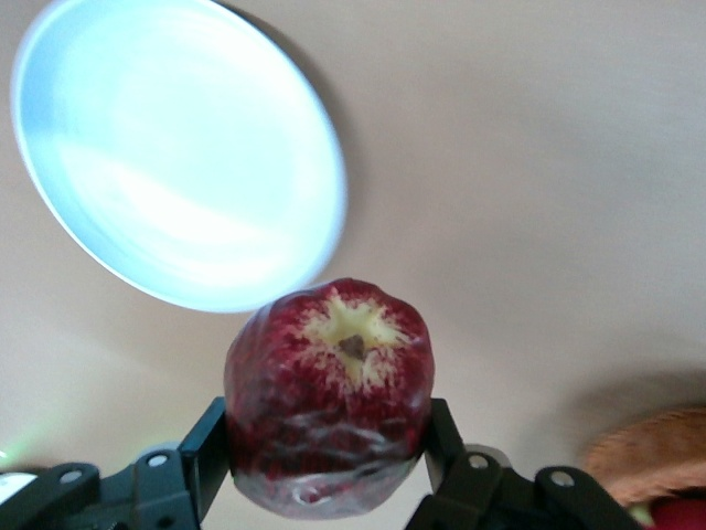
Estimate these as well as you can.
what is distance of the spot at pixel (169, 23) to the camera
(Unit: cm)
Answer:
The range from the camera to the spot at pixel (169, 23) is 21.7 cm.
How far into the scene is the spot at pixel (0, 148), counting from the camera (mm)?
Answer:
The camera sees the spot at pixel (0, 148) at a depth of 284 mm.
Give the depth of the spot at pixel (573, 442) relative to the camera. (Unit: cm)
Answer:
The distance between the lens and the spot at pixel (573, 442) is 38.0 cm.
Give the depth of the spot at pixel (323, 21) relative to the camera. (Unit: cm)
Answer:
The spot at pixel (323, 21) is at a depth of 22.0 cm.
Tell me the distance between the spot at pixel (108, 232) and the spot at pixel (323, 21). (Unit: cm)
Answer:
The real-world distance between the spot at pixel (108, 232) and the spot at pixel (323, 21) is approximately 20.1 cm.
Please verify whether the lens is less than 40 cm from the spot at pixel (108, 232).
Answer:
Yes.
